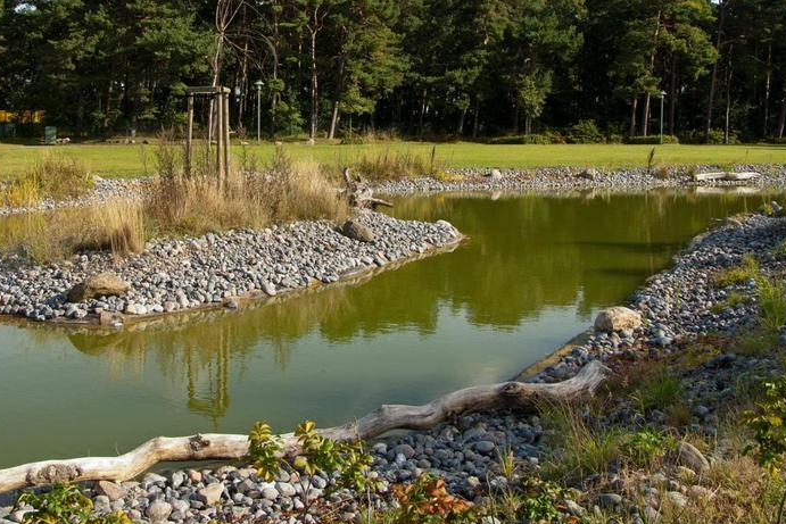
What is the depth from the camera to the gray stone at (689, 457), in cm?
399.0
